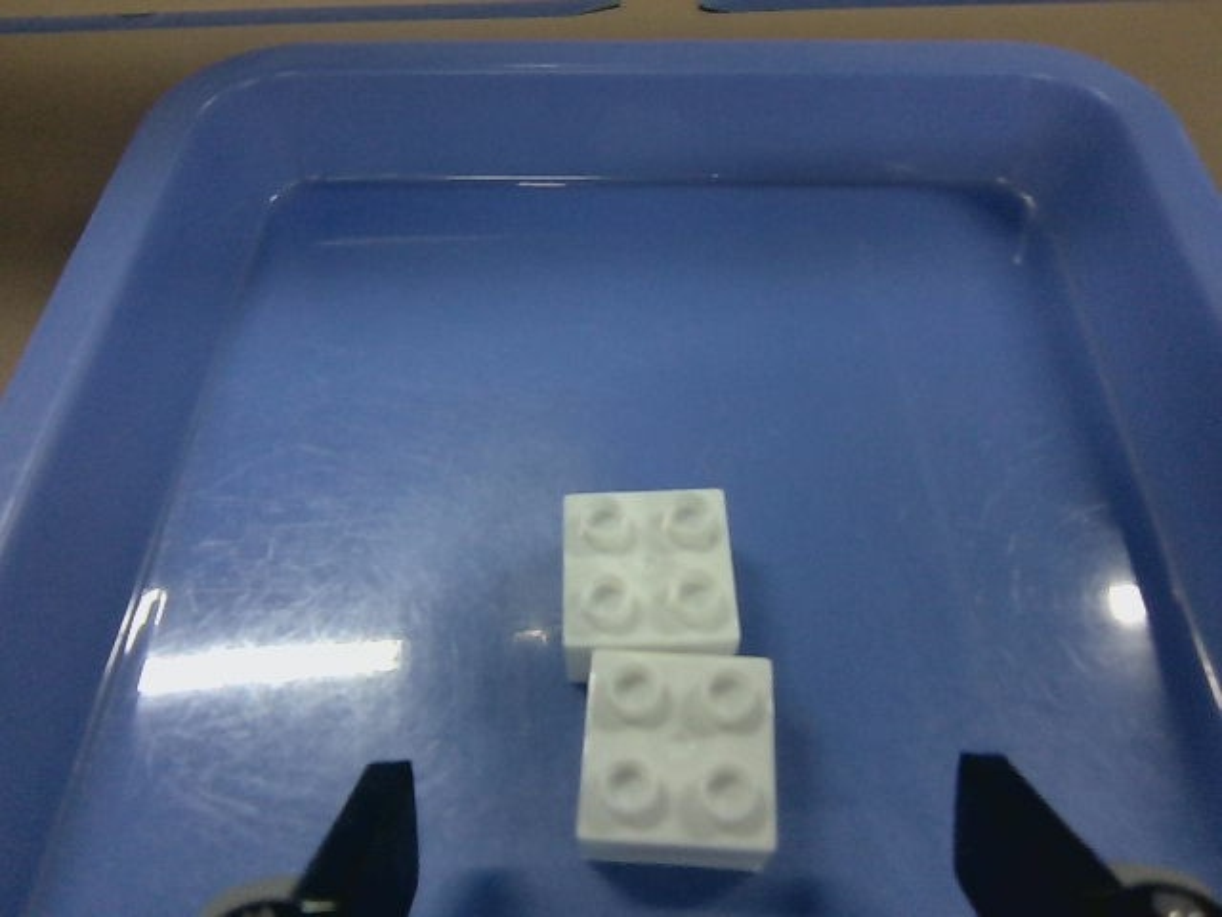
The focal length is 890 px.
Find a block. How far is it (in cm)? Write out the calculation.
Pixel: (676, 753)
Opposite edges: (675, 864), (686, 654)
Apparent span = √((686 - 675)² + (864 - 654)²) = 210 px
Actual span ≈ 3.4 cm
Distance = focal length × actual span / apparent span = 890 × 3.4 / 210 = 14.4 cm
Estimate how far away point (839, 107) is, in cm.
24.4
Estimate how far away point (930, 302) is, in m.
0.23
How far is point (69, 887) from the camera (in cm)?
15.5
